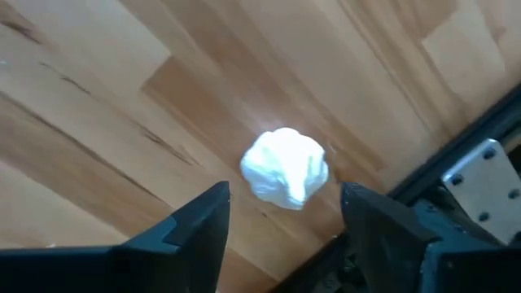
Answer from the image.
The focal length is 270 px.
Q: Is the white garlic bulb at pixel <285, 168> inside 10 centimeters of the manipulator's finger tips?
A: Yes.
